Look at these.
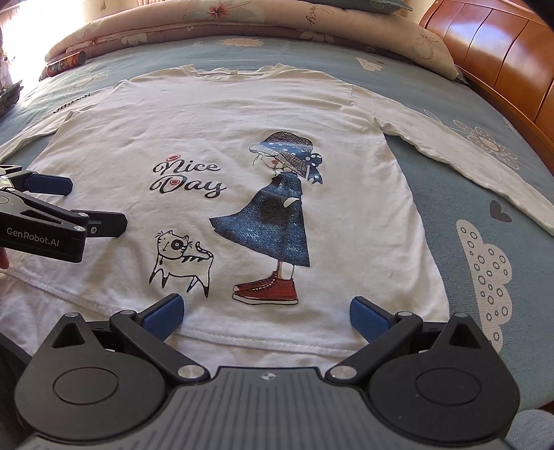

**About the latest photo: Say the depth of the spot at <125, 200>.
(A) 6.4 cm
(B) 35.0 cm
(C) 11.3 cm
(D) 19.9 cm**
D

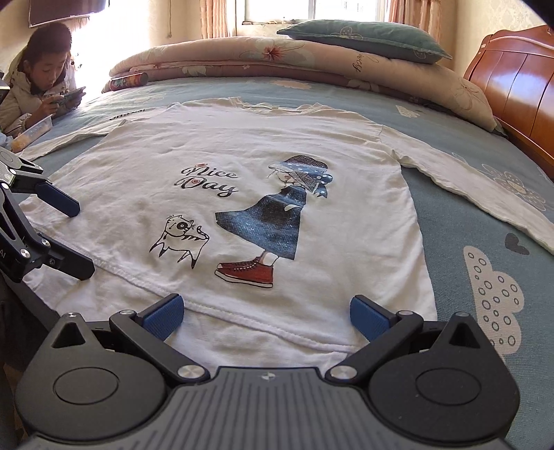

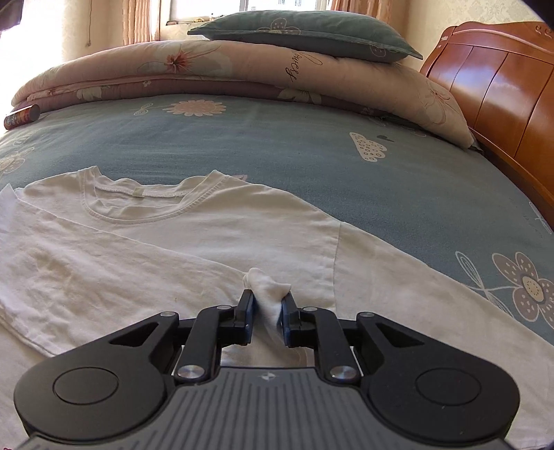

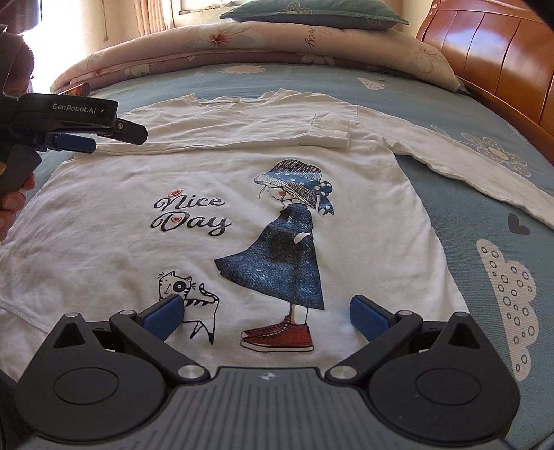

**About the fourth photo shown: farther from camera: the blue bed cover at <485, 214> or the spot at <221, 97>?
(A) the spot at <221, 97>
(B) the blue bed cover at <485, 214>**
A

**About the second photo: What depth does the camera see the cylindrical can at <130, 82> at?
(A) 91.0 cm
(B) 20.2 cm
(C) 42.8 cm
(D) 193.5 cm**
A

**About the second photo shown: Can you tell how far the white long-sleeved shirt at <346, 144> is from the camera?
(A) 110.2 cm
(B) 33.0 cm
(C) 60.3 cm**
B

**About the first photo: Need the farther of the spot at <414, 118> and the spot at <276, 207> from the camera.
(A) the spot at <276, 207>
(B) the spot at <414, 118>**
B

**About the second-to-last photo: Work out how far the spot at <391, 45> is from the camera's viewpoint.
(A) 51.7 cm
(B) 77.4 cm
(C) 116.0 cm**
A

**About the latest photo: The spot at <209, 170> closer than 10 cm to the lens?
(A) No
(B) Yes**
A

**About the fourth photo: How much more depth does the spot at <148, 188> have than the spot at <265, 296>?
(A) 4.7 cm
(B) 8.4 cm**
B

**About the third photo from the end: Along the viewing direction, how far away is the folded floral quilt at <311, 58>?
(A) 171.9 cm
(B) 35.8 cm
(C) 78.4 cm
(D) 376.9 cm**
C

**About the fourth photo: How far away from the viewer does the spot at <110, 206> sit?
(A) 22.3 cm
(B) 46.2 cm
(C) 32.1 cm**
A

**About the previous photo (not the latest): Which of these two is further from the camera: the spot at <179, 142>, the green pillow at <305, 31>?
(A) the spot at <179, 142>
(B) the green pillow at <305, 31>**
B

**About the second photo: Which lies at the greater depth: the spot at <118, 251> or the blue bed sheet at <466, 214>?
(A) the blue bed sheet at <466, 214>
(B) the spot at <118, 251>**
A

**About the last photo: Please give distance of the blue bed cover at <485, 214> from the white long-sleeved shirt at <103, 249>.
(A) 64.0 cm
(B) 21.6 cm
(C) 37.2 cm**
C

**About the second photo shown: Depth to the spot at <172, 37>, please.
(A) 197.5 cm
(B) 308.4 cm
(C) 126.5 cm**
A

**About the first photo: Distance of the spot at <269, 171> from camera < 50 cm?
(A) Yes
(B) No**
A

